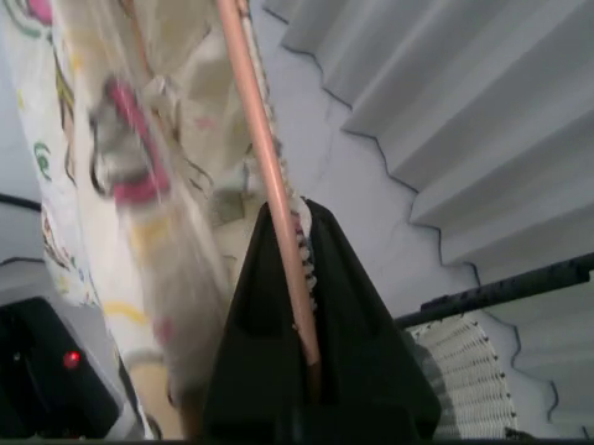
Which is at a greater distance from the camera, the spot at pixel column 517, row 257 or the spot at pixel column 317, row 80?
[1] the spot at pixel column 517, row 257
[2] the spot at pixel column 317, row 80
[2] the spot at pixel column 317, row 80
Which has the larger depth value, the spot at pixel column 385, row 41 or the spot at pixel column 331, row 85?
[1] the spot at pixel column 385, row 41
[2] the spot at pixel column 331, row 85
[2] the spot at pixel column 331, row 85
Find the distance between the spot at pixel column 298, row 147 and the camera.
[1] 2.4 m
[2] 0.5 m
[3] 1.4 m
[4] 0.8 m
[3] 1.4 m
